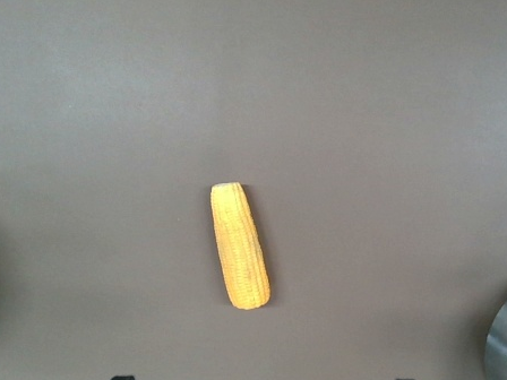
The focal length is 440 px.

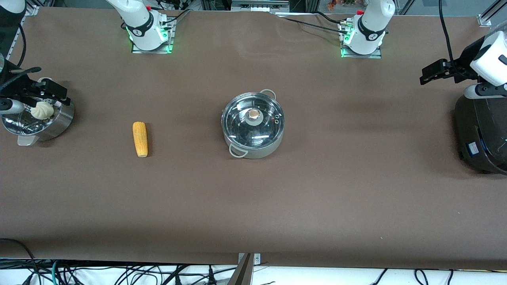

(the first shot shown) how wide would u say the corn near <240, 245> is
2.0 in wide.
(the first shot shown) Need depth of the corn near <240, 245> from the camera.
Around 20.1 in.
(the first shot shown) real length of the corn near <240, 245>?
It measures roughly 6.0 in.
